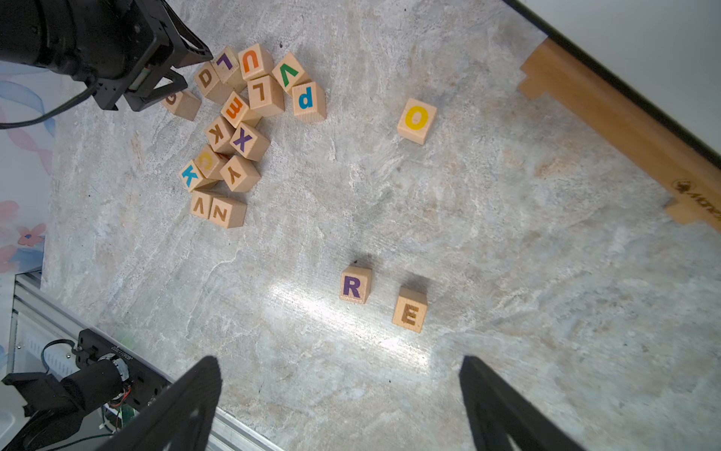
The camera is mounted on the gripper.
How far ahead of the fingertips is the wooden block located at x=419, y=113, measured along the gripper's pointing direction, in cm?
20.1 centimetres
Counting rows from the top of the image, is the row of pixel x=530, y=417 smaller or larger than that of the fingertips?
Larger
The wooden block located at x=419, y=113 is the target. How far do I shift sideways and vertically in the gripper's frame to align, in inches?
Right by 2.7 inches and up by 2.7 inches
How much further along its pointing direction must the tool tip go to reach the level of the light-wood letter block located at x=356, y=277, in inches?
6.2 inches
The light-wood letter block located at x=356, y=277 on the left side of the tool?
No
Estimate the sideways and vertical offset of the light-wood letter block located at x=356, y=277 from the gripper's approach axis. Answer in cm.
Right by 1.1 centimetres and down by 8.1 centimetres
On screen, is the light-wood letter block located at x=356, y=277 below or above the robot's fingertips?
Above
